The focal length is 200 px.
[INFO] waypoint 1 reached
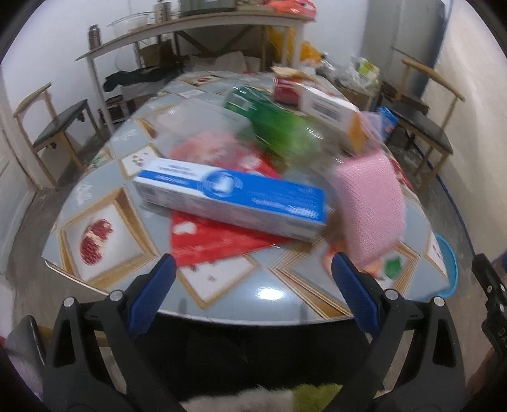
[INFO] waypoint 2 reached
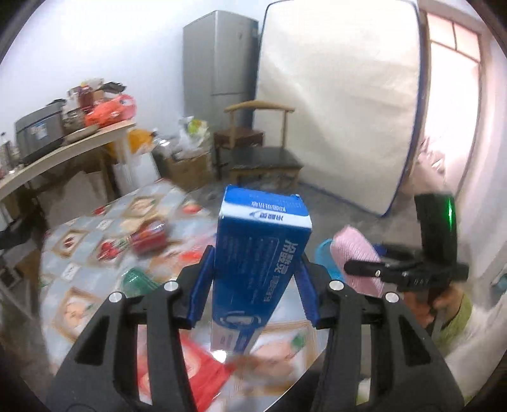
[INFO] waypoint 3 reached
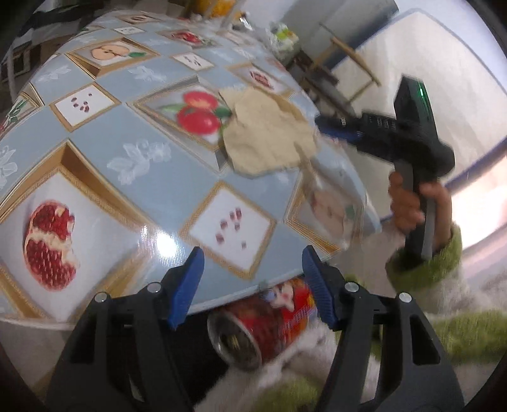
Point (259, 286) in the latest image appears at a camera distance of 5.7 in.
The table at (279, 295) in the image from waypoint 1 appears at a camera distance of 6.1 in.
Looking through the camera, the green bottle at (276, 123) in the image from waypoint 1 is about 9.0 in away.
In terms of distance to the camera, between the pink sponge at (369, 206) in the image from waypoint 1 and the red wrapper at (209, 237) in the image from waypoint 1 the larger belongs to the red wrapper.
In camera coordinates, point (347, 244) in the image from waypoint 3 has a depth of 9.1 in.
